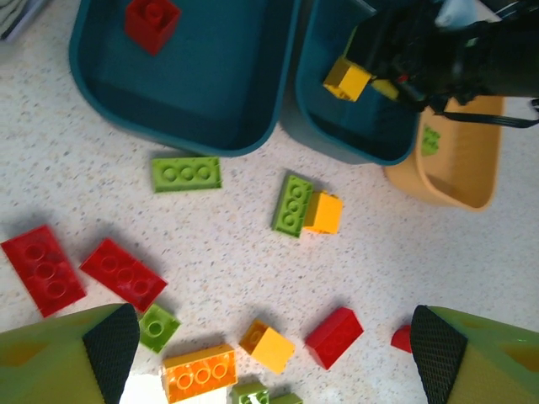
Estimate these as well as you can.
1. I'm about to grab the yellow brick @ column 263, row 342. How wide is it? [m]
0.031 m
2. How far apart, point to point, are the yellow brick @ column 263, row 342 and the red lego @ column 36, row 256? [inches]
8.0 in
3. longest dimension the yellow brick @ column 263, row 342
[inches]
1.9 in
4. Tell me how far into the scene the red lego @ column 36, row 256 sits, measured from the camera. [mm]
243 mm
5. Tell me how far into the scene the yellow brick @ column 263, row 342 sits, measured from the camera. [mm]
309 mm
